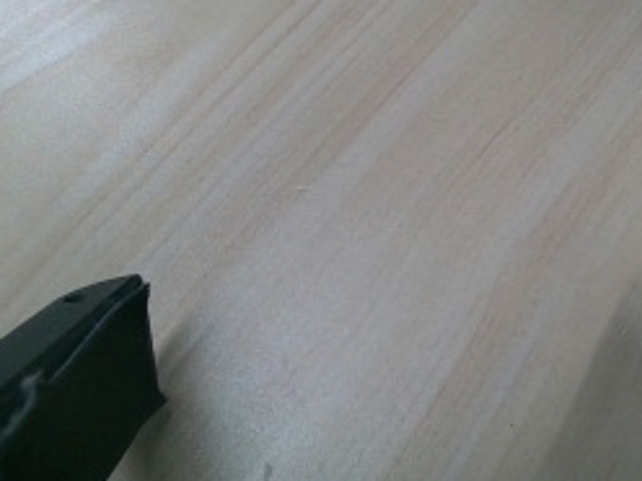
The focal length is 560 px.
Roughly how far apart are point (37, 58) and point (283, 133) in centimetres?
6.5

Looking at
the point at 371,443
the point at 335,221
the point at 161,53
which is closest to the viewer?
the point at 371,443

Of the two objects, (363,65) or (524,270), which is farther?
(363,65)

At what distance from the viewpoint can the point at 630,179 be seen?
0.112 m

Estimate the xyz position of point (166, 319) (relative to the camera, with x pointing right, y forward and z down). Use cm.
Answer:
(-2.8, 10.7, 1.5)

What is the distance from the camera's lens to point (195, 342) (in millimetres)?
104

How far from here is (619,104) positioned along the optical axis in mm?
121

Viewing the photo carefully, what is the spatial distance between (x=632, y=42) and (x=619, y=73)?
0.011 metres

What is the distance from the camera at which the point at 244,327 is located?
10.5cm

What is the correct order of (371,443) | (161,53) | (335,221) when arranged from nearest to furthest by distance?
(371,443) → (335,221) → (161,53)

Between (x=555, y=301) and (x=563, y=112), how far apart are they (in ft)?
0.151

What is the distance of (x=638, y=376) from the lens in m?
0.093

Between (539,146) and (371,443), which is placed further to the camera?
(539,146)

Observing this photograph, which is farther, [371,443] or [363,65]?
[363,65]

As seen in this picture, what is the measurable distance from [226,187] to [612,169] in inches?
3.19

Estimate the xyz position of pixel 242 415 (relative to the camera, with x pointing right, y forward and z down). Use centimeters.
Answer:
(-1.3, 9.7, 3.0)

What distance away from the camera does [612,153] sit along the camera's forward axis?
11.5cm

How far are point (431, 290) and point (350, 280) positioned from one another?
0.015 meters

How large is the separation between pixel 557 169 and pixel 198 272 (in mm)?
76

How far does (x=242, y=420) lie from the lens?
9.7cm

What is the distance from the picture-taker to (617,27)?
13.2 cm

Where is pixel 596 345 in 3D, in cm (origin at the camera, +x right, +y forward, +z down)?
(4.9, 9.6, 1.9)

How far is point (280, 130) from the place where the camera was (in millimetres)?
126
